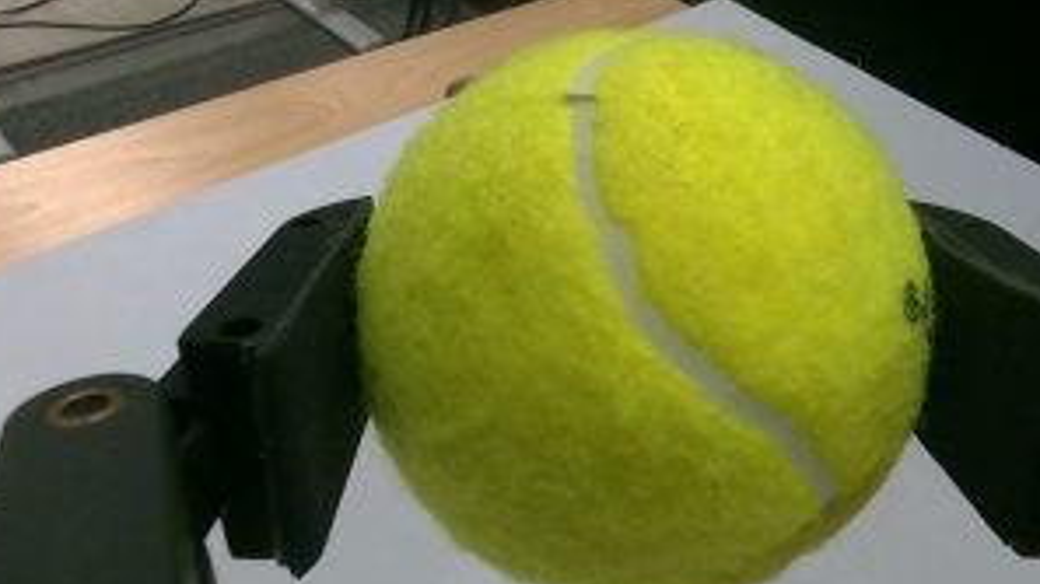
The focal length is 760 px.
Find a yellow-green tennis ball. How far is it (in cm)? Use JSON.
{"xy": [646, 285], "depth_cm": 7.3}
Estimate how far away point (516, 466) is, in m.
0.08
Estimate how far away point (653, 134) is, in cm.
7.6
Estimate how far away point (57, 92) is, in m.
1.55
